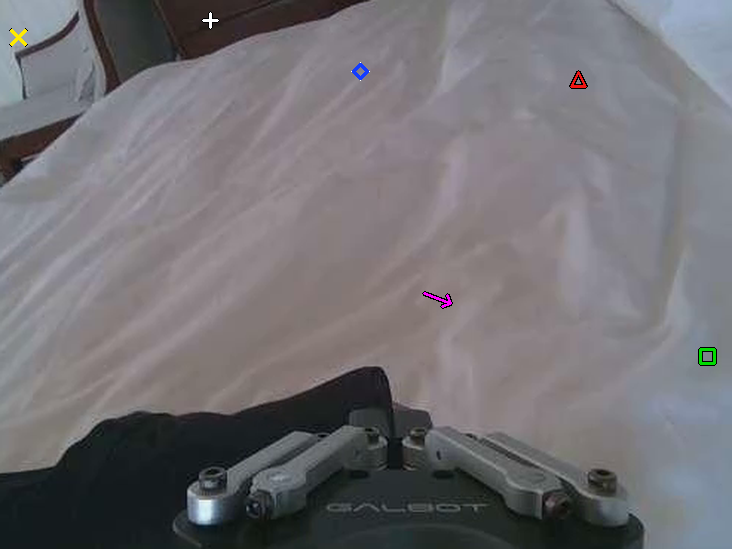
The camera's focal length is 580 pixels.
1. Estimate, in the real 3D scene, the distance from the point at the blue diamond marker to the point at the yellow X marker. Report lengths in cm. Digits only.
337
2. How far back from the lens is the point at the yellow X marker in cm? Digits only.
338
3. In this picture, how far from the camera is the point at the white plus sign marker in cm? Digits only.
281
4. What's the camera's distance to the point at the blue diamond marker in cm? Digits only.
91
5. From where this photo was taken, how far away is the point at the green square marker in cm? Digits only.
31
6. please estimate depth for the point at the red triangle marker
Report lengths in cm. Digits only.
64
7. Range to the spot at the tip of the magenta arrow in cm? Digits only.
43
